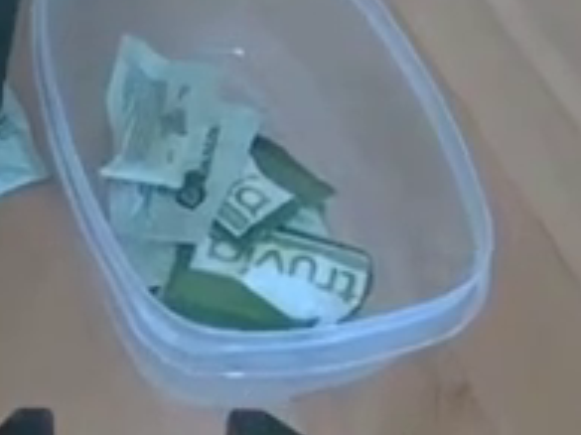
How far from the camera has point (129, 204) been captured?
0.274m

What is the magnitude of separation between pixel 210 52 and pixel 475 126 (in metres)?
0.088

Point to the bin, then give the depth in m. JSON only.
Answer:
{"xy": [406, 129], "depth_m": 0.288}

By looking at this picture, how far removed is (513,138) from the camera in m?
0.335

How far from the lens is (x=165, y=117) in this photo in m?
0.297

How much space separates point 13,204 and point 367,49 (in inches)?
4.37

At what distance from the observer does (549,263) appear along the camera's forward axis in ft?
1.002

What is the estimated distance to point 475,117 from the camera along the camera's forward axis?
0.338 metres

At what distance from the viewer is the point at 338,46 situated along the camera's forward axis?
1.007 feet

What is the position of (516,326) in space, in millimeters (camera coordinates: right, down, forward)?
(60, 31, 288)

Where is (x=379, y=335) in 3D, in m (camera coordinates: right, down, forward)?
(0.018, 0.026, 0.218)

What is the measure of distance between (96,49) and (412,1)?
0.122 metres

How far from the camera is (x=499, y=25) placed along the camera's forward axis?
14.57 inches

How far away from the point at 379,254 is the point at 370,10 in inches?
2.69

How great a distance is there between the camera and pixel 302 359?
21.4cm
